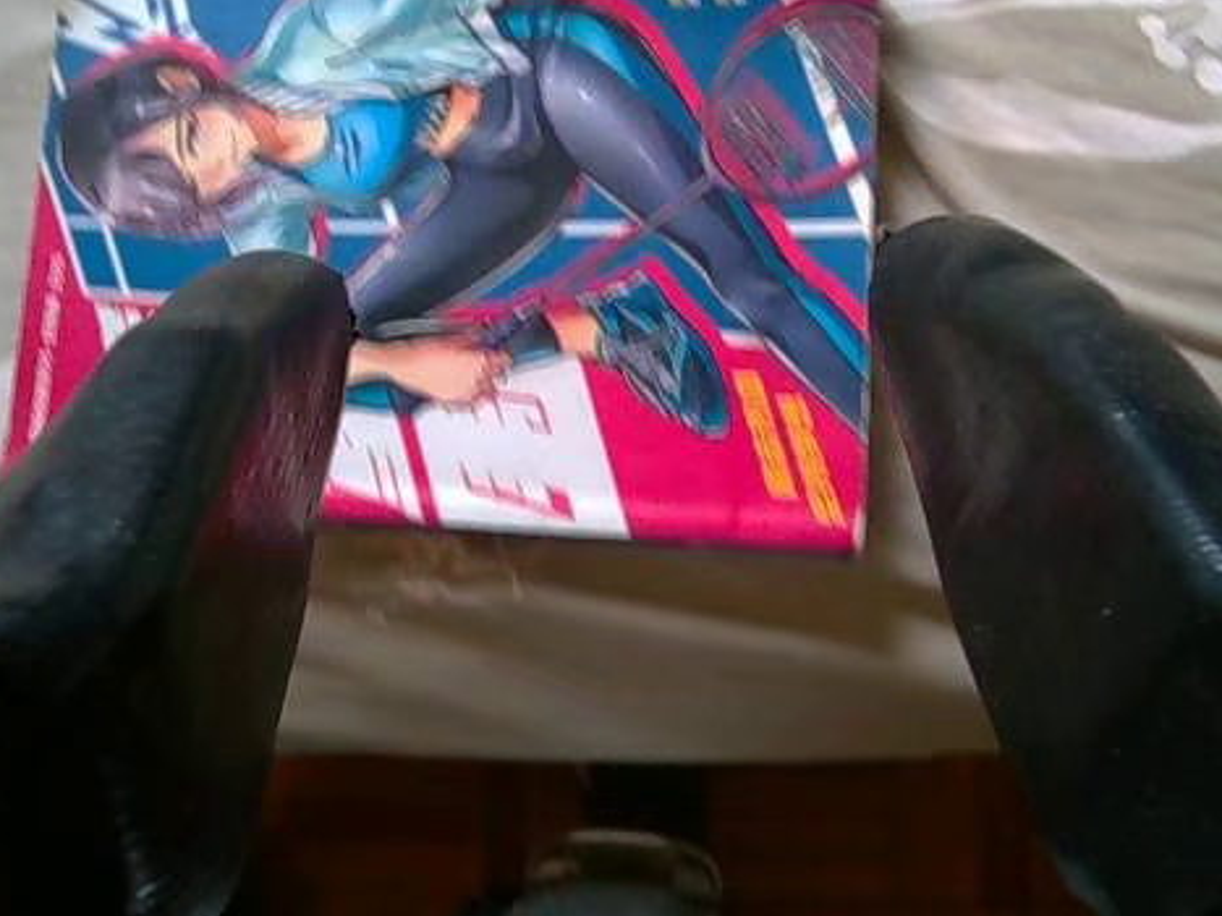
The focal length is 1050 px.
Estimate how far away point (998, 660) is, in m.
0.078
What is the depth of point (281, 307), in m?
0.081
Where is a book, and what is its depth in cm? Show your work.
Location: (571, 147)
Opposite edges: (37, 190), (873, 232)
Size in the image = √((873 - 37)² + (232 - 190)²) = 837 px
True size ≈ 20.6 cm
Distance from the camera = focal length × true size / size in the image = 1050 × 20.6 / 837 = 25.8 cm
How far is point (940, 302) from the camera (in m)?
0.084
